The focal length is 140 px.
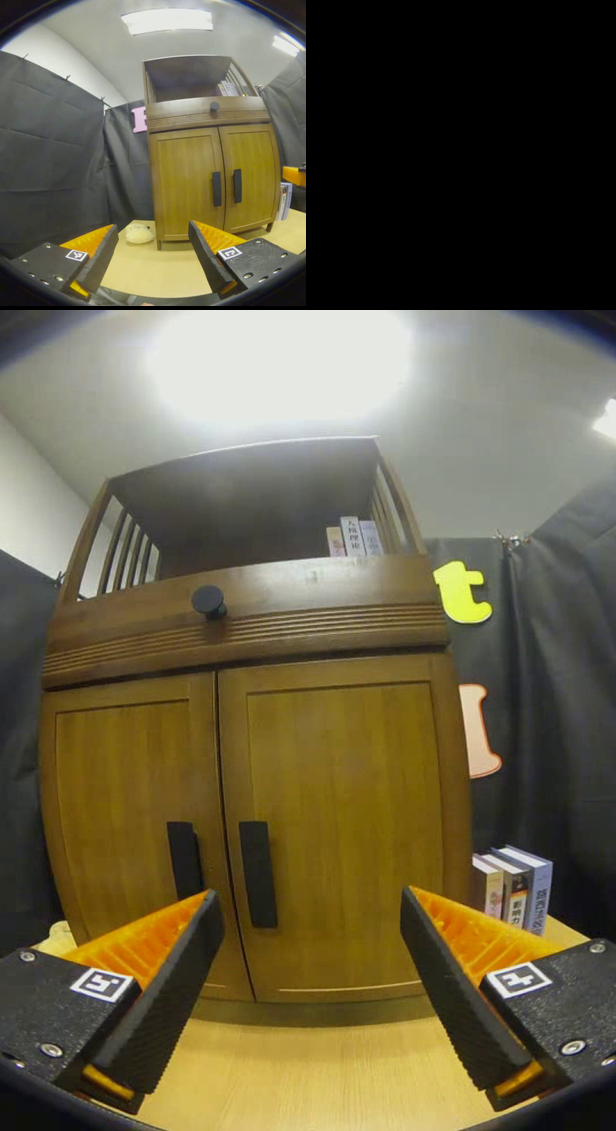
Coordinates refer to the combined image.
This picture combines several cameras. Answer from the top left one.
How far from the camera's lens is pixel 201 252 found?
76 millimetres

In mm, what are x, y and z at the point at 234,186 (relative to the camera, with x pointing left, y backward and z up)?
(-209, -295, -94)

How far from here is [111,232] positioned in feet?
0.351

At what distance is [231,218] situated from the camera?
0.285 m

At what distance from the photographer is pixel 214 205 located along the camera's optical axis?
30.0cm

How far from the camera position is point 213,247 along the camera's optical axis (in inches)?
2.93

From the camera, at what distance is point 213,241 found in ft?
0.266

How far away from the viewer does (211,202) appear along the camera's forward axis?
0.312m

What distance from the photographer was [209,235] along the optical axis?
9.3 cm
